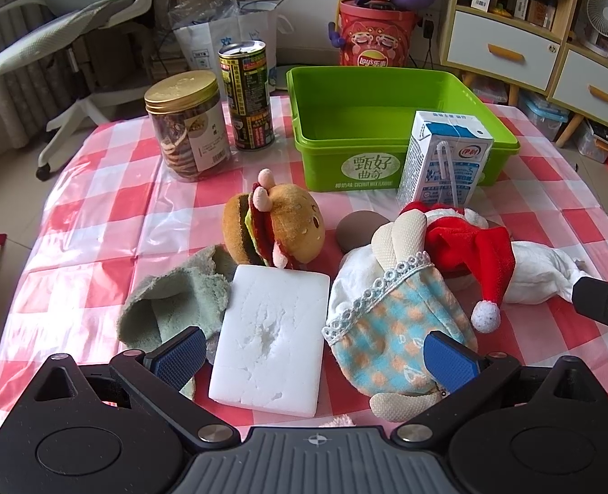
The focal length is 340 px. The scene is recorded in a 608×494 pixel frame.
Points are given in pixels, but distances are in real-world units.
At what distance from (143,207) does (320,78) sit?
287 millimetres

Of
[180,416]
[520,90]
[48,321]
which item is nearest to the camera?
[180,416]

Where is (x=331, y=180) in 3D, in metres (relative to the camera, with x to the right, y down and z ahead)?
(0.027, -0.067, 0.335)

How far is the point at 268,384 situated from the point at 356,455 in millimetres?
153

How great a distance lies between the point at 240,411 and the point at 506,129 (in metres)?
0.393

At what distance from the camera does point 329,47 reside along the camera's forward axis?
3.921 ft

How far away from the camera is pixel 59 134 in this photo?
0.912m

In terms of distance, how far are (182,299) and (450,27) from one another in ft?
3.395

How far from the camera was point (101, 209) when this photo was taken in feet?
1.160

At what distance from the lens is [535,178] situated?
36.9cm

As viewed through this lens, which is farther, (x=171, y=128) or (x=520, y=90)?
(x=520, y=90)

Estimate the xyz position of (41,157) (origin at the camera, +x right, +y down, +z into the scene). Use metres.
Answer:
(-0.903, -0.312, 0.870)

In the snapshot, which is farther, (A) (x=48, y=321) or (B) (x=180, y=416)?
(A) (x=48, y=321)

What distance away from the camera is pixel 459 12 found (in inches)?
29.02

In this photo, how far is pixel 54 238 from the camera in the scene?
13.00 inches

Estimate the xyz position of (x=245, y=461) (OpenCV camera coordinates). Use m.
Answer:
(-0.011, 0.038, 0.051)

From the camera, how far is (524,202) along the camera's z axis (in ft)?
1.111

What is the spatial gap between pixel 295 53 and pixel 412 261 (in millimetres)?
1335

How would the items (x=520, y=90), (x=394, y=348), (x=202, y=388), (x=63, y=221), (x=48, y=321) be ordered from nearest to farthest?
(x=394, y=348)
(x=202, y=388)
(x=48, y=321)
(x=63, y=221)
(x=520, y=90)

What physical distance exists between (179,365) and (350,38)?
3.740ft

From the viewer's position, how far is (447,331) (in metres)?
0.176

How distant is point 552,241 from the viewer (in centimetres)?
30.2

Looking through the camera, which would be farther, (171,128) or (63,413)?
(171,128)
